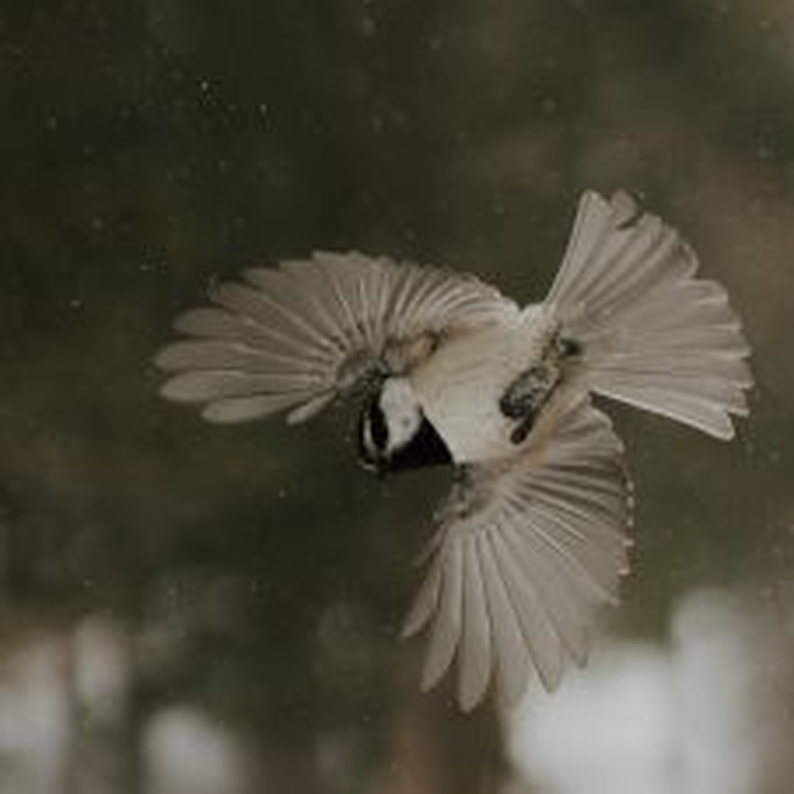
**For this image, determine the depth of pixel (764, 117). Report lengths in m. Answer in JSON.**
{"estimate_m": 1.26}

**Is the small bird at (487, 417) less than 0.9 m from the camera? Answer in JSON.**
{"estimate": false}

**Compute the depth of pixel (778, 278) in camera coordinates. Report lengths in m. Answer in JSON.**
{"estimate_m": 1.25}

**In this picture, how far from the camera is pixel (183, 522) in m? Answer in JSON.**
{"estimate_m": 1.30}

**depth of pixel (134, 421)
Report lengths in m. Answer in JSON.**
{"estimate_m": 1.32}

